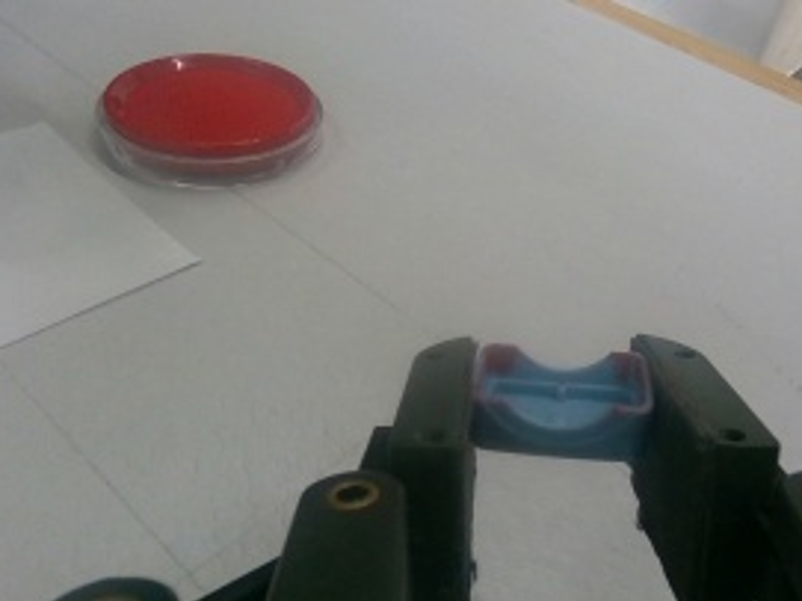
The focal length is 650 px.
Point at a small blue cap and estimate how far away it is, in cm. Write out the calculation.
Location: (557, 404)
Endpoints: (475, 397), (649, 409)
Size in pixels = √((649 - 475)² + (409 - 397)²) = 174 px
Physical size ≈ 2.2 cm
Depth = focal length · physical size / size in pixels = 650 · 2.2 / 174 = 8.2 cm
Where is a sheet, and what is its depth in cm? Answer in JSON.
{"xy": [16, 253], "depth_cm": 19.3}
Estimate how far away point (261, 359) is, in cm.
18.1
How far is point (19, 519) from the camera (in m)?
0.14
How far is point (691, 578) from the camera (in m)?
0.07
